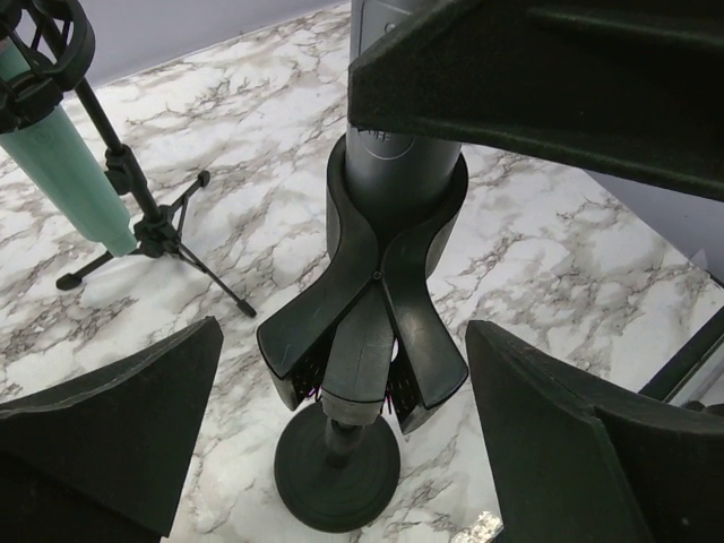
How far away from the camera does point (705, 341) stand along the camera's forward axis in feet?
1.589

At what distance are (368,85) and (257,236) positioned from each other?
43.1 centimetres

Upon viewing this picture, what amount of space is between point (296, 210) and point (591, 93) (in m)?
0.456

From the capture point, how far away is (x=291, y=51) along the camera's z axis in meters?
0.663

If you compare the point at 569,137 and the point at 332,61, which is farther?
the point at 332,61

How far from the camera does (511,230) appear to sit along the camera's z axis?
0.534 metres

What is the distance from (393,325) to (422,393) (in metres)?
0.020

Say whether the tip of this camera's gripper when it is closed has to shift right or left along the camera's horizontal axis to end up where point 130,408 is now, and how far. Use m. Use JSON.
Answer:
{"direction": "left", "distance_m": 0.043}

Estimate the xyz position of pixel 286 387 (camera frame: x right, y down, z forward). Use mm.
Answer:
(-20, 29, 115)

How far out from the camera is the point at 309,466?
376mm

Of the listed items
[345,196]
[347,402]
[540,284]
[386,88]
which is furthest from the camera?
[540,284]

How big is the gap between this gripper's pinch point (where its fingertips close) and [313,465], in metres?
0.271

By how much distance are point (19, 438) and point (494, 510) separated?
40.3 cm

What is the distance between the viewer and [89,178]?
247 millimetres

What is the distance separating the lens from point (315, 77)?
63.8cm

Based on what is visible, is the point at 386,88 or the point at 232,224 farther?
the point at 232,224

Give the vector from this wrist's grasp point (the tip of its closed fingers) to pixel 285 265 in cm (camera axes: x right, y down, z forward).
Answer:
(-8.0, -3.1, 33.5)

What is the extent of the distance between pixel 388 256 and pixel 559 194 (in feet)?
1.701

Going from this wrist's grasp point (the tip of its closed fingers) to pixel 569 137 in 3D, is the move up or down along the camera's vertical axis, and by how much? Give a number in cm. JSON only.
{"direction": "up", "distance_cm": 4.7}

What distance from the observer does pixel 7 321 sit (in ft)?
1.402

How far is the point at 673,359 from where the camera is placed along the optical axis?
1.542 ft

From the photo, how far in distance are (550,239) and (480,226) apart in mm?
86

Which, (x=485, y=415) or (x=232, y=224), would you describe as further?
(x=232, y=224)

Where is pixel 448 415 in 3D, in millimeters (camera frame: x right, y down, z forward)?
(80, 132, 421)

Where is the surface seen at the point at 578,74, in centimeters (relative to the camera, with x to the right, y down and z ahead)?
(3.9, -3.7, 8.1)

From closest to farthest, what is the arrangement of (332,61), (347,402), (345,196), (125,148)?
(347,402) < (345,196) < (125,148) < (332,61)

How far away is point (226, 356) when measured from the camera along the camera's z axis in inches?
16.93
